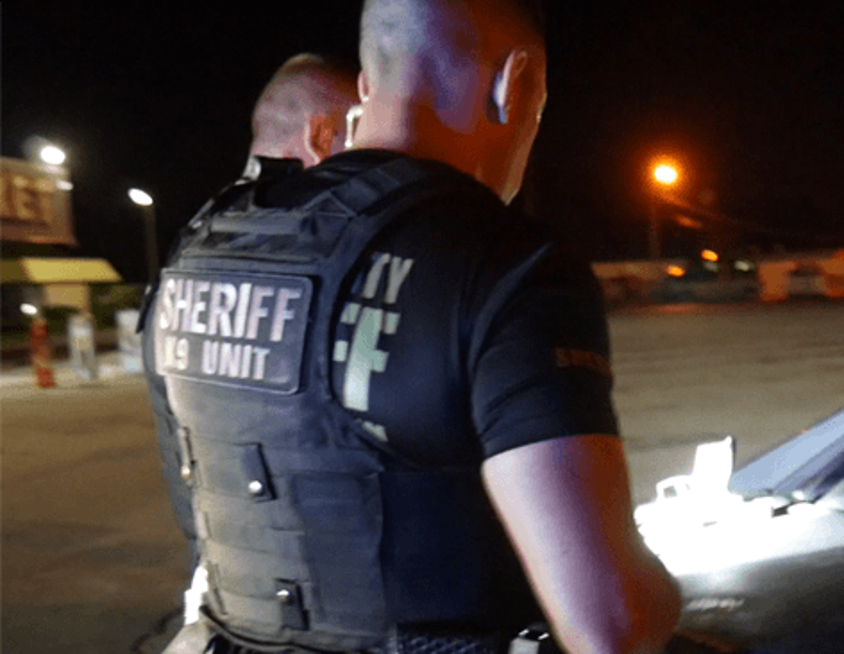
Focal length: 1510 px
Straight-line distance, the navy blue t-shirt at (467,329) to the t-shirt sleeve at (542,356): 0.3 feet.
